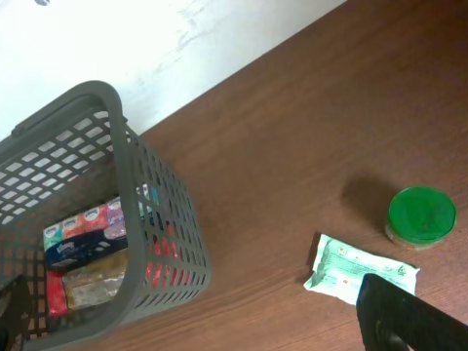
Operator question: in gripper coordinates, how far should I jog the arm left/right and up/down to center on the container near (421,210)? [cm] right: 26.2, down: 12.0
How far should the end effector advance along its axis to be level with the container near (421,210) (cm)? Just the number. 24.7
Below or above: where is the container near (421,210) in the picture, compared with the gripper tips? above
